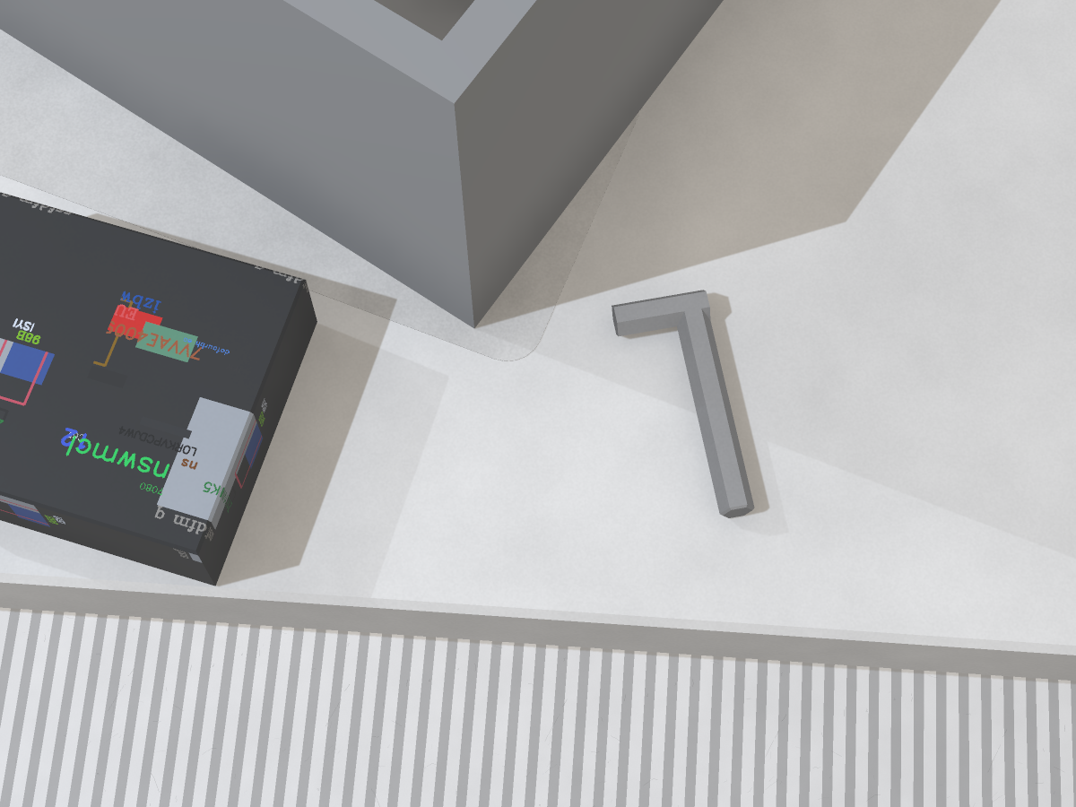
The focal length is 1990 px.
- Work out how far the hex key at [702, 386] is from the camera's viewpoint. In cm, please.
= 51.9
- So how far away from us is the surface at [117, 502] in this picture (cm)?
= 48.7
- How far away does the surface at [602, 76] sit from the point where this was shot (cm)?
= 50.7
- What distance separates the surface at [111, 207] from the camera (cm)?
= 54.8
